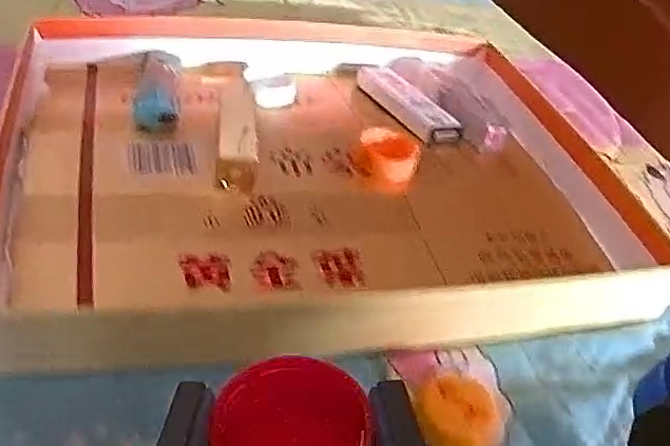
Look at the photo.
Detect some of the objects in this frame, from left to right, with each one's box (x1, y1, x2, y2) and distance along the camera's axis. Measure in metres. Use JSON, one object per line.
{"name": "small blue bottle", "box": [133, 53, 181, 133], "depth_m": 0.311}
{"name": "white bottle cap", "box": [249, 74, 298, 110], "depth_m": 0.355}
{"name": "orange bottle cap", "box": [353, 127, 422, 189], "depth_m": 0.326}
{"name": "small white box", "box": [356, 66, 463, 144], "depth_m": 0.360}

